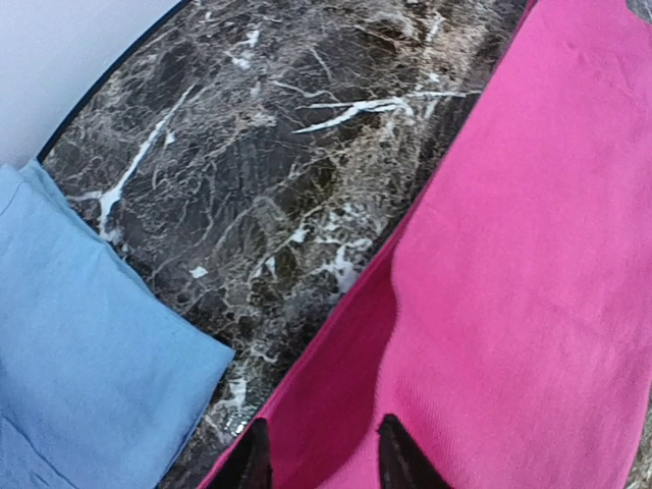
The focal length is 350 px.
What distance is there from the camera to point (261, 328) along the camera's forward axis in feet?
0.61

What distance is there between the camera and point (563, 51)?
23.2 cm

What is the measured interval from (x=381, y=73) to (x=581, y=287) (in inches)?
8.00

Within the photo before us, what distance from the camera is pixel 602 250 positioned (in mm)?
190

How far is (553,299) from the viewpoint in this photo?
0.599ft

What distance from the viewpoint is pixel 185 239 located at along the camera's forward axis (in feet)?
0.65

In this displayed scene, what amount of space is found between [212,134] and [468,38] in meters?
0.22

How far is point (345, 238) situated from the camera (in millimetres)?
199

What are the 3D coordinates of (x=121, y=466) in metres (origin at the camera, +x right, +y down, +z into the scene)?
(-0.102, 0.115, 0.137)

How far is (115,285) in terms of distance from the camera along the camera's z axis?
0.15 meters

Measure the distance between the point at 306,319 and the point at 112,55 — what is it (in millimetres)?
275

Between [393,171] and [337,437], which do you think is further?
[393,171]

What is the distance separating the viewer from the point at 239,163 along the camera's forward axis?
21.0 centimetres

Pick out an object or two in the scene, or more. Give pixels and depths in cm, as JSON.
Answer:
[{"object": "cloth", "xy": [530, 265], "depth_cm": 18.8}]

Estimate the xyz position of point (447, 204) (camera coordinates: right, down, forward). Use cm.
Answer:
(7.8, -2.5, 19.7)

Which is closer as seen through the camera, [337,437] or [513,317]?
[337,437]

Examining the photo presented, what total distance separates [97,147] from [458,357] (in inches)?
10.81
